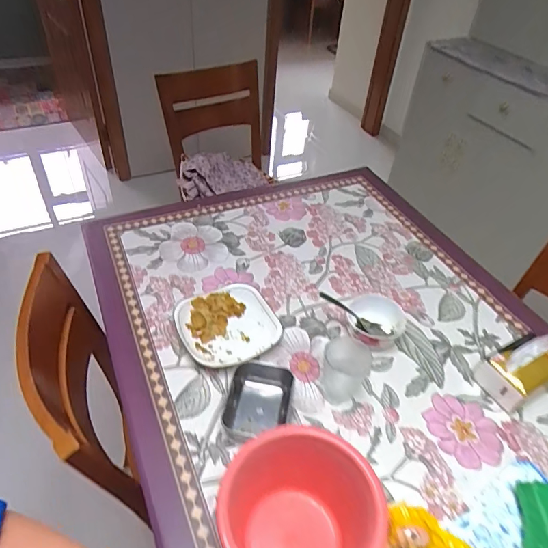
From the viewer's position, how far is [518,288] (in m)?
1.173

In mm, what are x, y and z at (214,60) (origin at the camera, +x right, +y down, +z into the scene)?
(-283, -1022, 2109)

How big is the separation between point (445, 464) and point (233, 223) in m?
0.686

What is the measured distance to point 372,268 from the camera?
1.005 metres

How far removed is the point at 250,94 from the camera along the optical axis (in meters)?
1.639

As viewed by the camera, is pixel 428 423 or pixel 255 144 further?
pixel 255 144

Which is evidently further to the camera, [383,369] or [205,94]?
[205,94]

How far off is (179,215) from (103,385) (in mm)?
429

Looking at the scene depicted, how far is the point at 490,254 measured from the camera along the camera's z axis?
1.833 meters

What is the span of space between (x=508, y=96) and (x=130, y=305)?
5.261 feet

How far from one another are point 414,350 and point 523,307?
1.570ft

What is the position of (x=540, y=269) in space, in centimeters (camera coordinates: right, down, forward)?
(67.8, -1.1, 112.4)

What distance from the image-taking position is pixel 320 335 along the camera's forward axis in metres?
0.866

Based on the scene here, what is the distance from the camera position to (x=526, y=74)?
5.384ft

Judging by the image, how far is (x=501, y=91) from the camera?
5.507 ft

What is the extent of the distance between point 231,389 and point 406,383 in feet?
1.031

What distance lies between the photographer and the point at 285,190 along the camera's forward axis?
3.862ft

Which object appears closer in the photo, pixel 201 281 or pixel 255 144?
pixel 201 281

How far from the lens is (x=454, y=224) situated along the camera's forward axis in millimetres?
1888

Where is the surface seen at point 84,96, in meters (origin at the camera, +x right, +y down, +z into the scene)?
(-0.919, -0.863, 2.138)

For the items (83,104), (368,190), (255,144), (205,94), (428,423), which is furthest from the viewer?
(83,104)

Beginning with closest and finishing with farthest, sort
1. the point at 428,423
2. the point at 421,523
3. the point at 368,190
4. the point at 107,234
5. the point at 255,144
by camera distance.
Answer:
the point at 421,523 < the point at 428,423 < the point at 107,234 < the point at 368,190 < the point at 255,144

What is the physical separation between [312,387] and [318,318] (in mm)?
155
